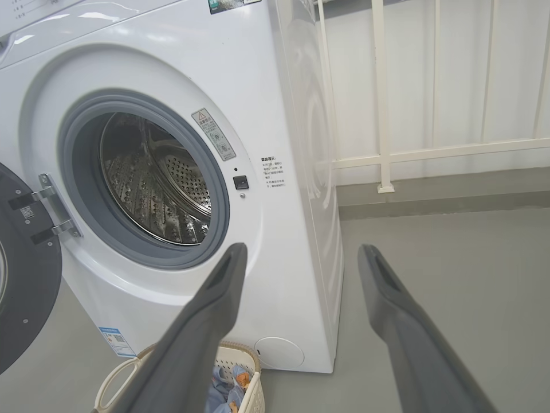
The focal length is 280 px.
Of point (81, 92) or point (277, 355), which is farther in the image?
point (277, 355)

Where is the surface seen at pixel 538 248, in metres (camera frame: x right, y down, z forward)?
(0.833, 0.129, 0.819)

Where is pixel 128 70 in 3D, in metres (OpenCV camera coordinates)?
(-0.212, -0.196, 0.434)

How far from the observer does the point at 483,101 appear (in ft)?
3.56

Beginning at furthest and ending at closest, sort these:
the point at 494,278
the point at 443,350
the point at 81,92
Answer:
1. the point at 494,278
2. the point at 81,92
3. the point at 443,350

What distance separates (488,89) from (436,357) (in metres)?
1.33

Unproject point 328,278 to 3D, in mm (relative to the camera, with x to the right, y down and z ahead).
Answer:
(112, 153, 588)

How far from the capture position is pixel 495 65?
1026 mm

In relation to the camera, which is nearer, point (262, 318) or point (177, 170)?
point (262, 318)

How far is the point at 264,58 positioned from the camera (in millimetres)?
362

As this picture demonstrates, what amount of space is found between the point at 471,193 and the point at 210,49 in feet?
3.79

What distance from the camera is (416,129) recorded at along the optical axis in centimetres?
121.9

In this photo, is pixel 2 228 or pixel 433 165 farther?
pixel 433 165

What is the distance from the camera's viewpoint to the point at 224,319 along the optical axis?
3.18 inches

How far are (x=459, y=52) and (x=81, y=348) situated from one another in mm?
1657

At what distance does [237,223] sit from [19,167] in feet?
1.41

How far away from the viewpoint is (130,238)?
0.62 metres

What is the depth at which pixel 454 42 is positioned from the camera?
1048 millimetres

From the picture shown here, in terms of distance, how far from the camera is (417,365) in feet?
0.19

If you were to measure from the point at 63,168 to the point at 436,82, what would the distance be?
1.23m

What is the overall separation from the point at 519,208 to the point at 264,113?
1.18 meters

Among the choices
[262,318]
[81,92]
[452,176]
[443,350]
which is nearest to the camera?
[443,350]

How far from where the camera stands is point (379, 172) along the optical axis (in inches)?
53.41
